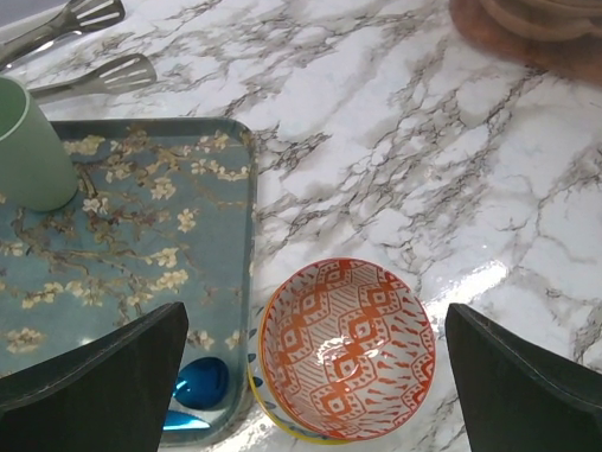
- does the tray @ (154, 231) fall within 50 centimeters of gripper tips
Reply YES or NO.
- YES
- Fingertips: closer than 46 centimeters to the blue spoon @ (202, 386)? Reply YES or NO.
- YES
